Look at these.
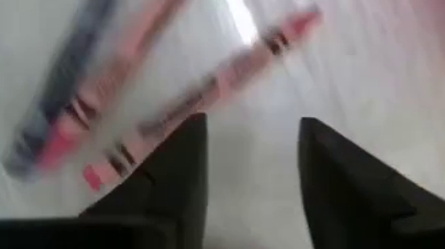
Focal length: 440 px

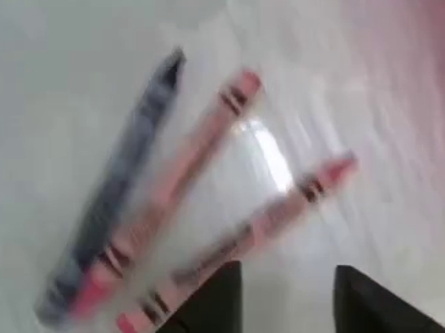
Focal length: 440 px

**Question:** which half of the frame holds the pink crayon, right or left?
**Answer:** left

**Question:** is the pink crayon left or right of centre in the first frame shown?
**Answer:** left

